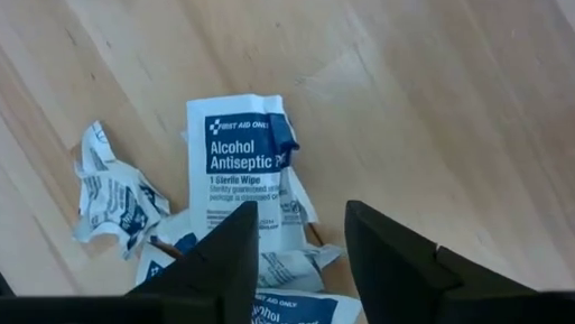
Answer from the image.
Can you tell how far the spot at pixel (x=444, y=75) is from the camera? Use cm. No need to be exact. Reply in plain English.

The spot at pixel (x=444, y=75) lies at roughly 11 cm from the camera.

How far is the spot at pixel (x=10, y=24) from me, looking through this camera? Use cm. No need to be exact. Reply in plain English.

The z-distance from the camera to the spot at pixel (x=10, y=24) is 15 cm.

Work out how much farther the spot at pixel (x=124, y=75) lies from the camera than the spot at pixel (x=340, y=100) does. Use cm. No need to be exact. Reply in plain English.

The depth gap between the spot at pixel (x=340, y=100) and the farther spot at pixel (x=124, y=75) is 2 cm.

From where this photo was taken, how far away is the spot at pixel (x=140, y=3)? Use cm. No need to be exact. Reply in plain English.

The spot at pixel (x=140, y=3) sits 13 cm from the camera.

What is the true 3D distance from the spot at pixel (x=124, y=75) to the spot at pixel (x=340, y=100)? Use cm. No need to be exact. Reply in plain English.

The distance from the spot at pixel (x=124, y=75) to the spot at pixel (x=340, y=100) is 9 cm.

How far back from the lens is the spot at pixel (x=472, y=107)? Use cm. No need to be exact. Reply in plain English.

Looking through the camera, the spot at pixel (x=472, y=107) is about 11 cm away.

